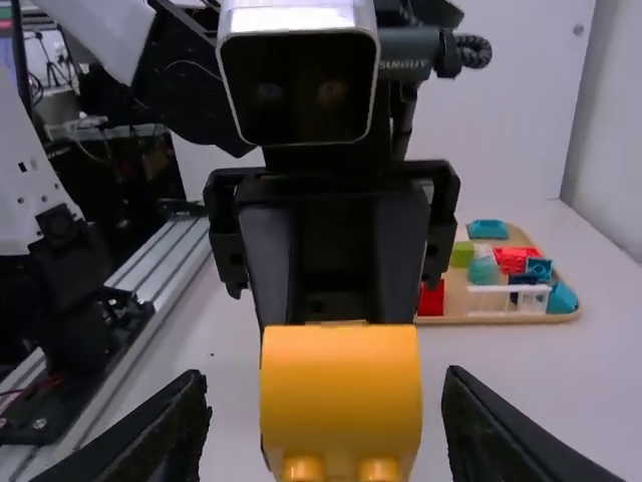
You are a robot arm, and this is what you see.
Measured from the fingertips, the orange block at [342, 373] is 2.1 centimetres away.
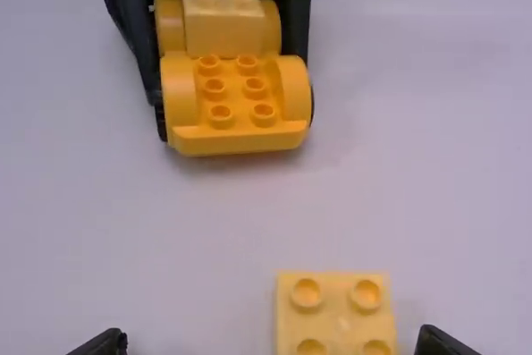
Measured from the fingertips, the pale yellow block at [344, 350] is 1.9 centimetres away.
